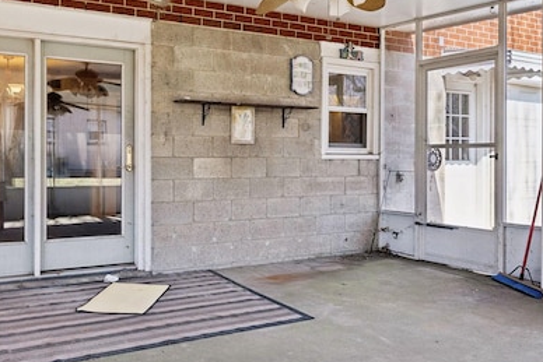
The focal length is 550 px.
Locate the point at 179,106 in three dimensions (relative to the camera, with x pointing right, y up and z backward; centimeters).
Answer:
(-90, 73, -534)

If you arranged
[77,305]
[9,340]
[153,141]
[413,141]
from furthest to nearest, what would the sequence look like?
[413,141] > [153,141] > [77,305] > [9,340]

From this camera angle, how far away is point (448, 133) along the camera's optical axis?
19.8 feet

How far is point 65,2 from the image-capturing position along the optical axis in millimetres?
4767

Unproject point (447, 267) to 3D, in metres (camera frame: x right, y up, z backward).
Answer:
(1.83, -0.90, -5.96)

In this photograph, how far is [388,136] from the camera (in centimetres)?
671

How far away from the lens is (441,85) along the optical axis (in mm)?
6183

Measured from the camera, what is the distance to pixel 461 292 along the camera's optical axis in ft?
16.2

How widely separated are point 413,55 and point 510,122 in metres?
1.63

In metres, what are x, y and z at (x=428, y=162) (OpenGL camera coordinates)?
(1.72, 0.20, -6.22)

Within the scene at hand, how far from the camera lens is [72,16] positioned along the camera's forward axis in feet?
15.7

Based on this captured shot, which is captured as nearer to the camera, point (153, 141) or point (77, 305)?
point (77, 305)

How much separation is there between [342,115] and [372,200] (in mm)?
1099

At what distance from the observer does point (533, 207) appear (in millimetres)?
5272

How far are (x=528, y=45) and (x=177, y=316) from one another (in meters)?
4.09

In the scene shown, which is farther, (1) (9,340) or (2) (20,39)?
(2) (20,39)

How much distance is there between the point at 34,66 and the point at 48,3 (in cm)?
56

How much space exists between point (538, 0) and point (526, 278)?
260cm

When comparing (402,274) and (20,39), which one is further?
(402,274)

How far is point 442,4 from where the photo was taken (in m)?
5.74

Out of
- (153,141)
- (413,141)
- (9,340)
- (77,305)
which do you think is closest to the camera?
(9,340)

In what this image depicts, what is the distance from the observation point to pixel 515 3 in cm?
547

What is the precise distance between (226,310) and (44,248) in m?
1.88
